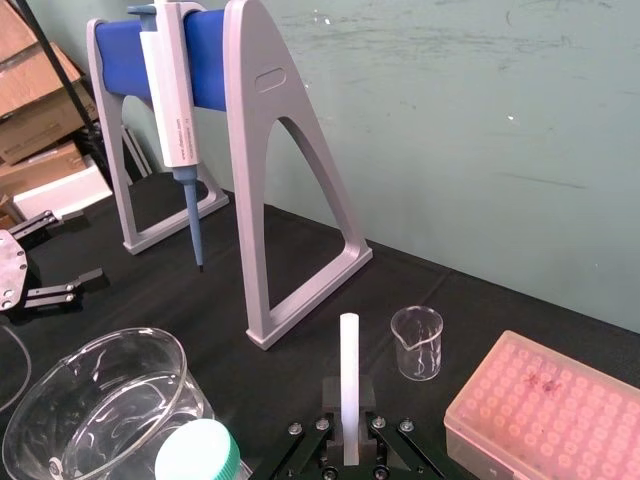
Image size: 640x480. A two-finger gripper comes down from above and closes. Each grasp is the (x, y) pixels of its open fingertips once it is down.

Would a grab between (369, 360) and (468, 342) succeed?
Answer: Yes

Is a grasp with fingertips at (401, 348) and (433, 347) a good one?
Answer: No

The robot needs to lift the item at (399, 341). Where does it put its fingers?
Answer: [[380, 347], [456, 348]]

